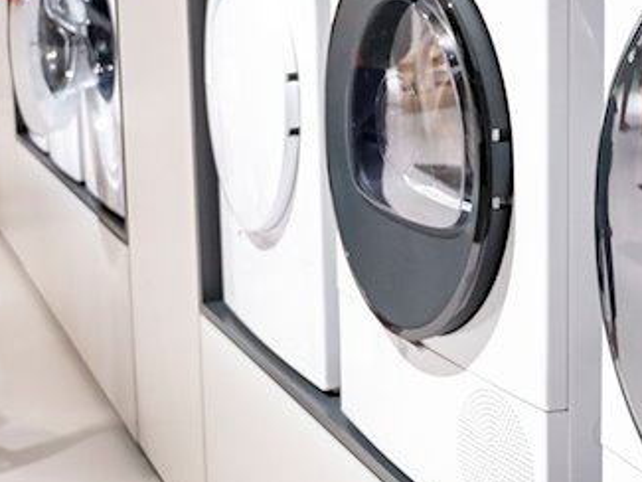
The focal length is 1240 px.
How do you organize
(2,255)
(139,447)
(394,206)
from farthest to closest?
(2,255), (139,447), (394,206)

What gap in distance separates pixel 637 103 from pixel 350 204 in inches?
26.7

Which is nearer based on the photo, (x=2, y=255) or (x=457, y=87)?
(x=457, y=87)

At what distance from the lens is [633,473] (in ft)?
3.92

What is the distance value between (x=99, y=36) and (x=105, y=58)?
73 mm

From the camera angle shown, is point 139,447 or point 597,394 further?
point 139,447

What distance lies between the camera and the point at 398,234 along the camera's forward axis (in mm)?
1587

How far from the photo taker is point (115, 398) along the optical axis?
3308 mm

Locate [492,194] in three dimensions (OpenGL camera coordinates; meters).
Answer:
(0.19, 0.05, -1.35)

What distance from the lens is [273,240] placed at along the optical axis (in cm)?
207

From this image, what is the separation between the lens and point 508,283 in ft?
4.54

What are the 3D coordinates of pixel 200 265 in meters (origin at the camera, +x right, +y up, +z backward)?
(-0.22, -0.04, -2.41)

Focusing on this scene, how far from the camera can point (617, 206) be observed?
3.79 feet

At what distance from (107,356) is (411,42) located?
1982 millimetres

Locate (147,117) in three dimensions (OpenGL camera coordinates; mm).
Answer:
(-365, 265, -2694)

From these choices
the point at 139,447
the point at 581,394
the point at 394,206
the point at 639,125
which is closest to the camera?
the point at 639,125

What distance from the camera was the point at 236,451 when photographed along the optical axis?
2.28m

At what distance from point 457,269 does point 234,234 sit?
908 millimetres

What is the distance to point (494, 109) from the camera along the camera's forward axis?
135cm

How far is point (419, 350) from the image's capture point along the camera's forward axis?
1.61 meters

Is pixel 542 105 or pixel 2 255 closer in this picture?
pixel 542 105

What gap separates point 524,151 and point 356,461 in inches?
24.6

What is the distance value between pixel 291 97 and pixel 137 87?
97 cm
